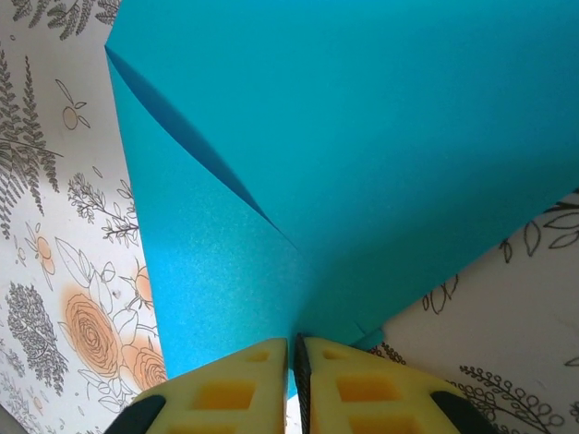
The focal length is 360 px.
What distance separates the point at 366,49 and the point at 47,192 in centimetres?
13.9

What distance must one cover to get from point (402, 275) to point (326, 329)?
0.95 inches

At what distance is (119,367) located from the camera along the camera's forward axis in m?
0.148

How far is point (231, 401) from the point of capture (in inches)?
2.81

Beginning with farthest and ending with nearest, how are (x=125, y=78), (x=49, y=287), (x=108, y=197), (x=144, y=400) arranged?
(x=49, y=287) > (x=108, y=197) > (x=125, y=78) > (x=144, y=400)

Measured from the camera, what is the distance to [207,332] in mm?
106

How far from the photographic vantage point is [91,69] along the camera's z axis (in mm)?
112

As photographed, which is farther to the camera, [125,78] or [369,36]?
[125,78]

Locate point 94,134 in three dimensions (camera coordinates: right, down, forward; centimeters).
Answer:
(-6.5, -2.7, 11.9)

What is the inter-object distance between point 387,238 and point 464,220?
0.048ft

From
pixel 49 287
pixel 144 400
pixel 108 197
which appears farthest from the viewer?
pixel 49 287

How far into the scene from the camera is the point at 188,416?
0.057 metres

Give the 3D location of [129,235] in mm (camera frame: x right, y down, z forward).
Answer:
(-54, 6, 122)

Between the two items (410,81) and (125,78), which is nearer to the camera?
(410,81)

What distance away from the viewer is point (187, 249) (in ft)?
0.329

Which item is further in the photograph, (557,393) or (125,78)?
(125,78)

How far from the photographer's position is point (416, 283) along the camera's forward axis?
0.072 m

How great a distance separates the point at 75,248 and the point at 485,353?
0.145 metres

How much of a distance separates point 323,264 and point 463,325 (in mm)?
30

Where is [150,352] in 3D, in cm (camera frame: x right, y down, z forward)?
(-5.1, 5.0, 13.3)

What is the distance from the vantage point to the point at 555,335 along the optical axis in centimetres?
6.2

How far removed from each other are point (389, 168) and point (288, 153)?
0.071 ft

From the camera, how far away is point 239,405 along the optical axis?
0.070 meters
